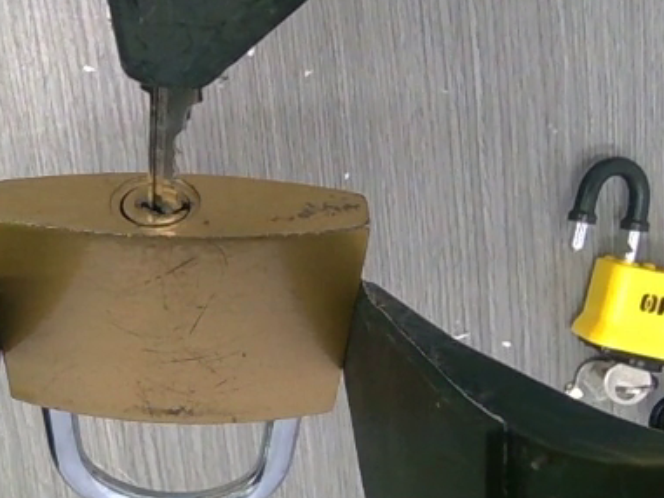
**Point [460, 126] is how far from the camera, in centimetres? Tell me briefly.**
It's 32.0 centimetres away.

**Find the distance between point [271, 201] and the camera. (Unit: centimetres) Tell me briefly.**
12.9 centimetres.

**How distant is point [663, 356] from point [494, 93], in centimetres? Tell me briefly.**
The distance is about 12.5 centimetres.

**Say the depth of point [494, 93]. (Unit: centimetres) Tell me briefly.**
That's 31.9 centimetres.

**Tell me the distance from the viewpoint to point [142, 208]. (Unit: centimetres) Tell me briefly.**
Point [142, 208] sits about 12.3 centimetres away.

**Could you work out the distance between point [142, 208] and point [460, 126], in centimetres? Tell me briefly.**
~21.8 centimetres

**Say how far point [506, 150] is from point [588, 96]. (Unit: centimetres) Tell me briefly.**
approx 3.9 centimetres

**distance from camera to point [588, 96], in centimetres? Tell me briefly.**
Maybe 32.7 centimetres.

